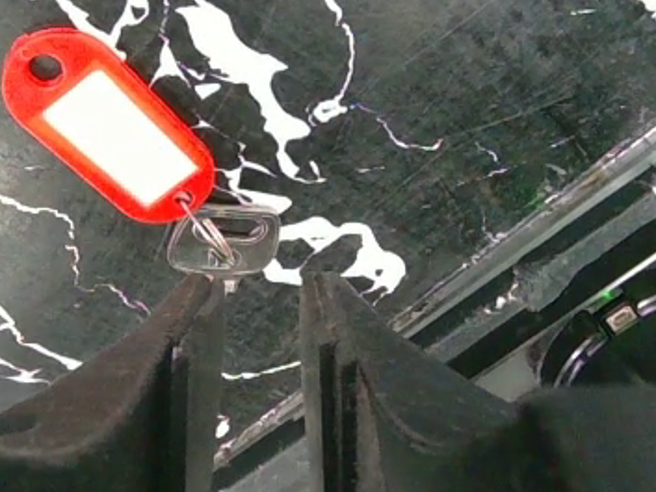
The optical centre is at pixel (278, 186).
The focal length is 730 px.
Input: What is the position of the red oblong tag expressed in the camera frame? Axes: x right, y down, z forward. Answer in cm.
Output: (-3.2, -1.1, 14.1)
Input: Estimate the offset from the camera to the key in cm, expressed along x right, y down, z forward.
Output: (-1.2, 1.2, 16.4)
